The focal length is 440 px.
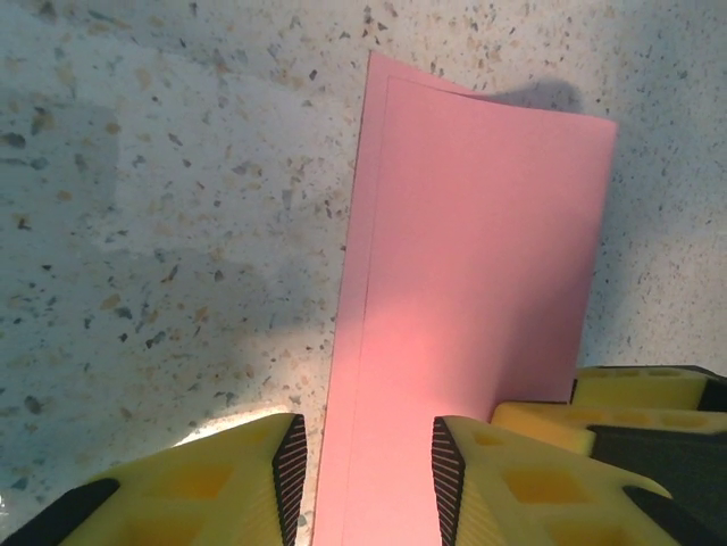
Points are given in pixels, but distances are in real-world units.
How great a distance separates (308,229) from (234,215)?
0.02 m

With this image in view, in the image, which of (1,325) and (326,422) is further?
(326,422)

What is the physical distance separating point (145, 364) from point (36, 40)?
5.8 cm

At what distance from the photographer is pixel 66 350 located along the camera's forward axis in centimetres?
7.9

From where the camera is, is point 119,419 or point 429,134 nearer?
point 119,419

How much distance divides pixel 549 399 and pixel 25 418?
0.15 metres

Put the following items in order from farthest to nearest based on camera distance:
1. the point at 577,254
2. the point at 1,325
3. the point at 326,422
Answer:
the point at 577,254 → the point at 326,422 → the point at 1,325

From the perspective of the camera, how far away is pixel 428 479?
148 mm

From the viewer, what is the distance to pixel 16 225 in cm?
7.1

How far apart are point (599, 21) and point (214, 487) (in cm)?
18.5

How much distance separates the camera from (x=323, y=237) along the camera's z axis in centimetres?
10.6

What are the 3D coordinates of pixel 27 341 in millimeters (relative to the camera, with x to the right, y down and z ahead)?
(-58, 12, 75)

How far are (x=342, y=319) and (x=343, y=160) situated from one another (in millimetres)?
40

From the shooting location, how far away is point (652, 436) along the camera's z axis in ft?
0.34

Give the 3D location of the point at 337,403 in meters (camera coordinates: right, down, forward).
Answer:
(-0.007, 0.035, 0.119)

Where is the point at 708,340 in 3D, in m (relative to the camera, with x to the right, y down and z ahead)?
(0.243, 0.048, 0.308)

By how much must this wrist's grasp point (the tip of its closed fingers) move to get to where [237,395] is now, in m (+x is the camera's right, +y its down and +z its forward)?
(-0.030, -0.006, 0.008)

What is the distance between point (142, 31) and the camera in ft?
0.25

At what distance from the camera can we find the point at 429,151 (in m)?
0.12

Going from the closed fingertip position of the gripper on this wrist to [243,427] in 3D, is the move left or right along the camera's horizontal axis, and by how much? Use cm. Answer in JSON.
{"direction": "left", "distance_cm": 2.3}

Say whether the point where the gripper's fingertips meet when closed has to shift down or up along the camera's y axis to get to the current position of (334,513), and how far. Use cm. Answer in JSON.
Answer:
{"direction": "down", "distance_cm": 3.5}

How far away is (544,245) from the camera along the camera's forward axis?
15.3 cm

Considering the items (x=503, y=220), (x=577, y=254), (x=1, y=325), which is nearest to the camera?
(x=1, y=325)

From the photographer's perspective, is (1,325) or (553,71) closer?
(1,325)

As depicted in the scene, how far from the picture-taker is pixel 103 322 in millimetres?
82

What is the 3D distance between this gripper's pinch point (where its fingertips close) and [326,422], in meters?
0.03

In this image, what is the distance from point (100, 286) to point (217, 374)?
0.03 metres
